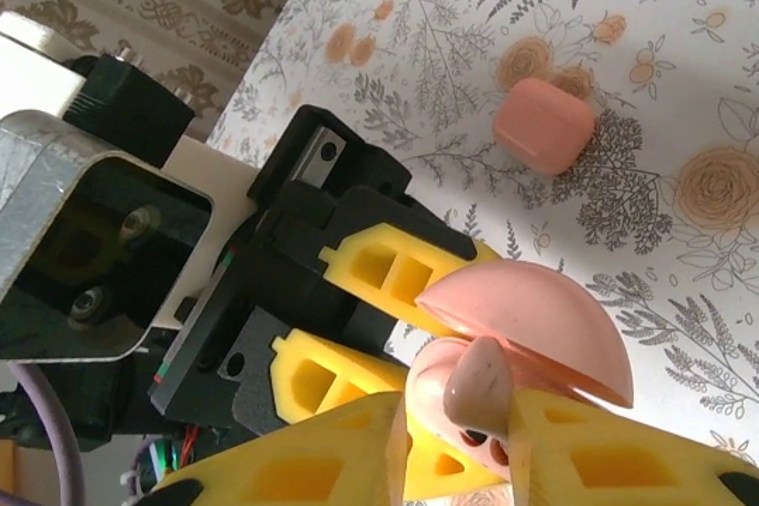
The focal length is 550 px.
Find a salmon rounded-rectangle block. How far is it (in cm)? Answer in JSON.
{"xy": [545, 124], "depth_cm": 29.7}
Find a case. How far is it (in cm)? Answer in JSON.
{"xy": [447, 382], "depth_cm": 10.6}
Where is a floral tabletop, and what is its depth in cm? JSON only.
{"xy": [728, 65], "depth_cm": 26.2}
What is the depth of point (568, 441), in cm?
7.1
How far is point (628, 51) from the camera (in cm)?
30.0
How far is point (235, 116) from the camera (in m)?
0.59
